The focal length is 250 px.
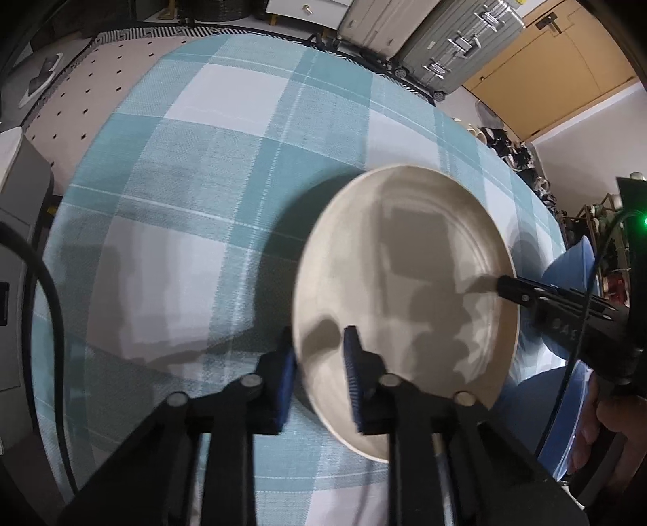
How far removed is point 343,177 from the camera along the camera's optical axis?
0.16 metres

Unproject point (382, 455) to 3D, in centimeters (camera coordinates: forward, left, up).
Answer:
(10.7, -3.5, -10.5)

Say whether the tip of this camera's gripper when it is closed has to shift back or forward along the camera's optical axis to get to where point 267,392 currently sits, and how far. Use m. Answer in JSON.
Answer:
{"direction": "back", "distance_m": 0.057}

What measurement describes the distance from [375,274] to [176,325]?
4.66 inches

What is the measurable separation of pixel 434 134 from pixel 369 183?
132 millimetres

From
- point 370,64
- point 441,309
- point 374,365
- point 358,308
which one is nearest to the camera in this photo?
point 374,365

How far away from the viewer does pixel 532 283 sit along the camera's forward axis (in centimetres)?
15.1

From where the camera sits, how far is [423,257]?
16.6 centimetres

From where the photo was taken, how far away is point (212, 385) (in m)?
0.11

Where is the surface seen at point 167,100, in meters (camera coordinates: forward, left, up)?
(0.124, 0.112, 0.122)

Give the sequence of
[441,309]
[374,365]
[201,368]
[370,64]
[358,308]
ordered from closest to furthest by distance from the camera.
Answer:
[374,365] → [201,368] → [358,308] → [441,309] → [370,64]

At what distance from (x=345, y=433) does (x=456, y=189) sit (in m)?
0.18

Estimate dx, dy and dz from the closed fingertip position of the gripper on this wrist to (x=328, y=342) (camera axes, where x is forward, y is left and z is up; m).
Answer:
(0.001, -0.004, -0.006)

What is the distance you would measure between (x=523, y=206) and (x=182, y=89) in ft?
1.35

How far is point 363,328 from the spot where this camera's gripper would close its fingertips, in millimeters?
29

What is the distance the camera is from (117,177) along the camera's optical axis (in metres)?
0.11

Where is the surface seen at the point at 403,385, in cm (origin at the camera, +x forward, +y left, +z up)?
(7.3, -2.7, -3.9)

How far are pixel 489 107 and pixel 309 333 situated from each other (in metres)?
2.15

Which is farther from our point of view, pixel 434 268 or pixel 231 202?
pixel 434 268

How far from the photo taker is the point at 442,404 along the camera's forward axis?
64 millimetres

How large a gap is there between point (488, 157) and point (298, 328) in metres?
0.31

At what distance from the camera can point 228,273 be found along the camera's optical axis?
4.88 inches

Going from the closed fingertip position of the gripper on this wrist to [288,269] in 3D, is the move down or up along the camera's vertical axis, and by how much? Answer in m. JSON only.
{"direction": "up", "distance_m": 0.034}

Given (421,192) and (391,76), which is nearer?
(421,192)

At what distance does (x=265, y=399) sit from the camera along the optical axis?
71 mm

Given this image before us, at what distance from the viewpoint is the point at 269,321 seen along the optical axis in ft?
0.42

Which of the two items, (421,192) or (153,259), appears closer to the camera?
(153,259)
